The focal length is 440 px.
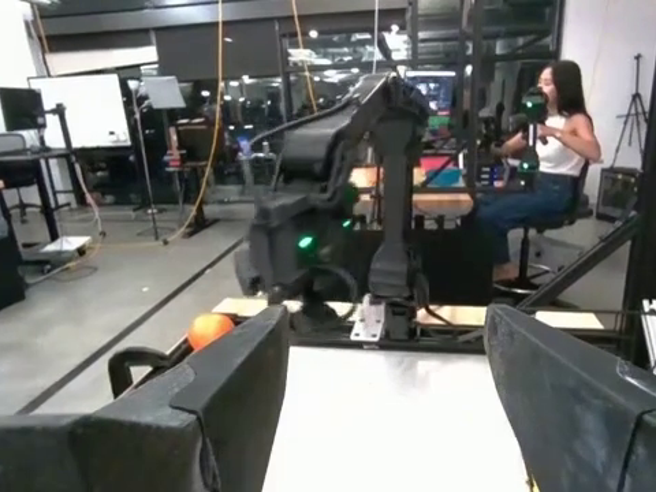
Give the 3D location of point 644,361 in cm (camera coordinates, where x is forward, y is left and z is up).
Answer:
(63.2, -47.1, -17.2)

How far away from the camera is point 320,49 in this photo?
4734 millimetres

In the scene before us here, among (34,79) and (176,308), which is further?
(34,79)

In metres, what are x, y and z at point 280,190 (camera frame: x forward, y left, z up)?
(0.456, 0.048, 0.056)

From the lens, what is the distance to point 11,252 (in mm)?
3268

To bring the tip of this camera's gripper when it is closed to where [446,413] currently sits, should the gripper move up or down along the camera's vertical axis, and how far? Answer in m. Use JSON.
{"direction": "down", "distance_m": 0.205}

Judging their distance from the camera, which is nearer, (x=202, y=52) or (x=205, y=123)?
(x=205, y=123)

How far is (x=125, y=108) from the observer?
4.76m

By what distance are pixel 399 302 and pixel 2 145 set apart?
4.15 meters

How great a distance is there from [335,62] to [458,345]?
4.49 meters

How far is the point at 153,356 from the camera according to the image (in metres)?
0.71

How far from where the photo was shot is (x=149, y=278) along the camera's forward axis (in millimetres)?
3625

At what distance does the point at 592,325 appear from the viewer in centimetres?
75.9

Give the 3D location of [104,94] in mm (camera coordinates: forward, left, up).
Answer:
(4733, 2341, 1586)

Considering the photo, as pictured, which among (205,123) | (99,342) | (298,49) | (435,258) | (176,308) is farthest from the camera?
(298,49)

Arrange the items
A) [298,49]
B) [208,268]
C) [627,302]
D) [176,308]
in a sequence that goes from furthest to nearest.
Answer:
[298,49], [208,268], [176,308], [627,302]

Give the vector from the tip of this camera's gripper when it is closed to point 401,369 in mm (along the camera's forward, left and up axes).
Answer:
(578, -100, -173)

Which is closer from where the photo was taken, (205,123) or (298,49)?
(205,123)

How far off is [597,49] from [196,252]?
4440mm

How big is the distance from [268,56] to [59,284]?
3.15 meters

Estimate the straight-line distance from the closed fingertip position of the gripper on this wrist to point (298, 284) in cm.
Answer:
39.5

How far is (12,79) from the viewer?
451.8cm

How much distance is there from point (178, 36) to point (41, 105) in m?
1.87

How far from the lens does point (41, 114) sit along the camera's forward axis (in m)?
3.69

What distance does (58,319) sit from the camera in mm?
2983

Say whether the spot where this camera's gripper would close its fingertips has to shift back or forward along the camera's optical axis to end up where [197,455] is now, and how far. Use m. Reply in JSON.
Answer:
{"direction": "back", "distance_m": 0.051}

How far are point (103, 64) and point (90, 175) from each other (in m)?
1.25
